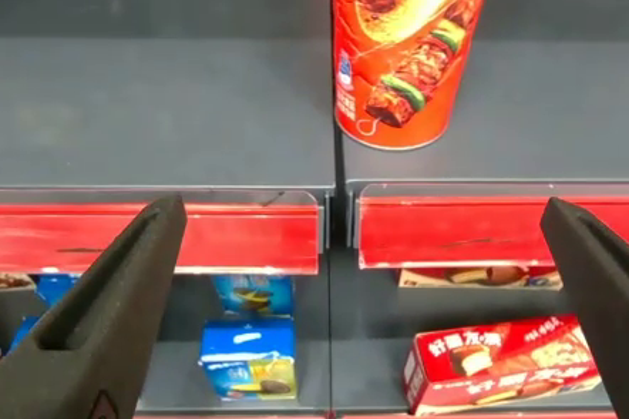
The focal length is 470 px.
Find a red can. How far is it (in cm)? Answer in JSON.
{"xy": [407, 10], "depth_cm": 20.7}
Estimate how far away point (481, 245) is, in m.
0.262
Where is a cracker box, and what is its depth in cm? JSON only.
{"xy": [476, 366], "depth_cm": 50.5}
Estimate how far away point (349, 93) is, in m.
0.253
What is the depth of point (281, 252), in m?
0.263
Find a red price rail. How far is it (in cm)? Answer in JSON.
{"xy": [33, 231], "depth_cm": 24.9}
